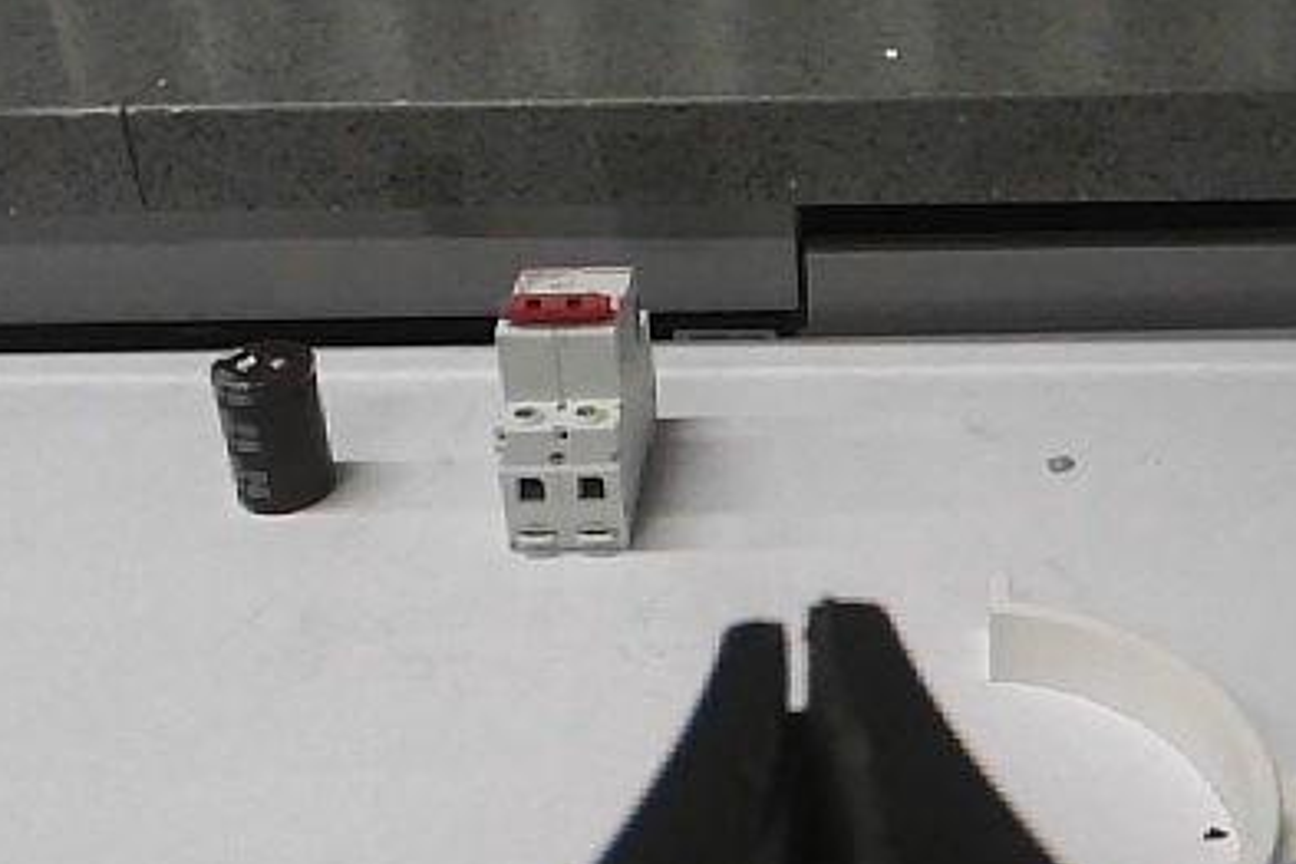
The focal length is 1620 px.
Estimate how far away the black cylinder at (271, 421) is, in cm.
50.2
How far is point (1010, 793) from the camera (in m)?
0.382
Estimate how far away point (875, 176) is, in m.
0.562
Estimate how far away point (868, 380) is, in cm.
56.8
